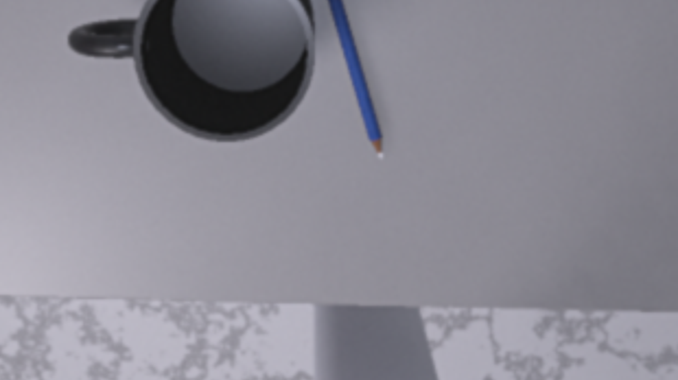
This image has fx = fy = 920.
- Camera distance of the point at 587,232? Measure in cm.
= 51.4
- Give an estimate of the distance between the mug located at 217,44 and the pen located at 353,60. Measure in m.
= 0.070
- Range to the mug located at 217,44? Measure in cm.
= 47.3
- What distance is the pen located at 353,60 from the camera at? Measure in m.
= 0.475
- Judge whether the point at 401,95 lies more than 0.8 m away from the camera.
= No.
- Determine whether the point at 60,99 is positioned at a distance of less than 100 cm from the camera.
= Yes.
